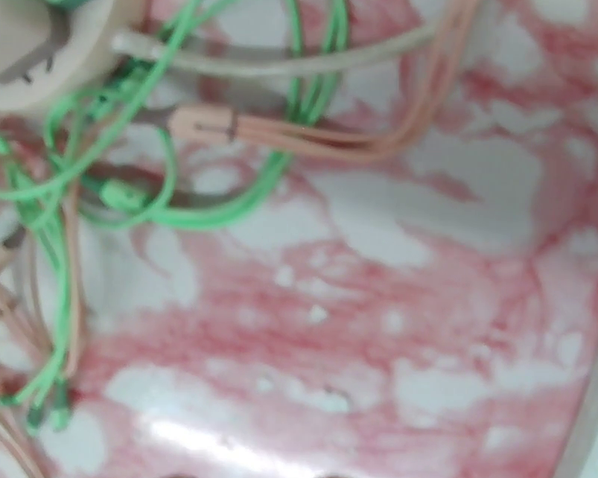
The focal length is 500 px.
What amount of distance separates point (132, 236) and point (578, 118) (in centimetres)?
19.3

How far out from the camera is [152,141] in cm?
20.3

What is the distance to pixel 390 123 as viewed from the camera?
0.185 meters

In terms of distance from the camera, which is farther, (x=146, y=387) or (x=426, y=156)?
(x=146, y=387)

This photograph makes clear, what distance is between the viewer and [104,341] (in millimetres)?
211

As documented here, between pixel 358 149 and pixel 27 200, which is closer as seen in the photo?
pixel 358 149

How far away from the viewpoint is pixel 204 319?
201 mm

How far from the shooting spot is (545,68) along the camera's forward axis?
0.564 ft

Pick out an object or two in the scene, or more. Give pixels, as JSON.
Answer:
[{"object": "green cables", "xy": [200, 218]}]

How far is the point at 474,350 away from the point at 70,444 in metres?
0.197

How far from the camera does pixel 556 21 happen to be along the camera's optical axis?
0.169 m

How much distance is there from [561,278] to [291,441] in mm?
128

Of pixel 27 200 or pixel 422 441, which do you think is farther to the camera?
pixel 27 200

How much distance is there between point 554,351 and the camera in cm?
17.4

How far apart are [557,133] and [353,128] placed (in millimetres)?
83

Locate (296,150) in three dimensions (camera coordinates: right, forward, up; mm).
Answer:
(-1, 180, 32)

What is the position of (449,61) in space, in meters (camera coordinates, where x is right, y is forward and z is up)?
(0.056, 0.169, 0.065)

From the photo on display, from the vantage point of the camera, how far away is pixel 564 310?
173mm
